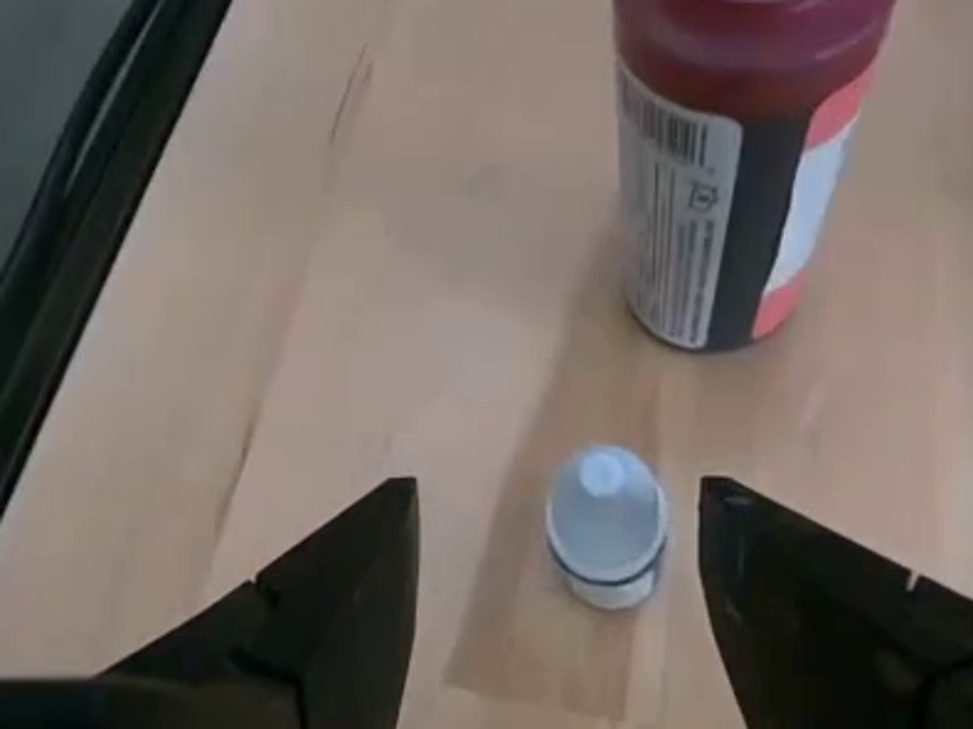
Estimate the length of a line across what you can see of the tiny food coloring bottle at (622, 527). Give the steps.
True size ≈ 1.7 cm
Edges: (545, 527), (666, 527)
Size in pixels = 666 - 545 = 121 px
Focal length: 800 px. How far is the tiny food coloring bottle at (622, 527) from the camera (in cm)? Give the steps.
Distance from the camera = focal length * true size / size in pixels = 800 * 1.7 / 121 = 11.2 cm
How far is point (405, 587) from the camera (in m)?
0.09
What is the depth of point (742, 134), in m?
0.10
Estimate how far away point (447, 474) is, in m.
0.16
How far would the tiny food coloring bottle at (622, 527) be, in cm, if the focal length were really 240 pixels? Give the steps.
Distance from the camera = focal length * true size / size in pixels = 240 * 1.7 / 121 = 3.4 cm
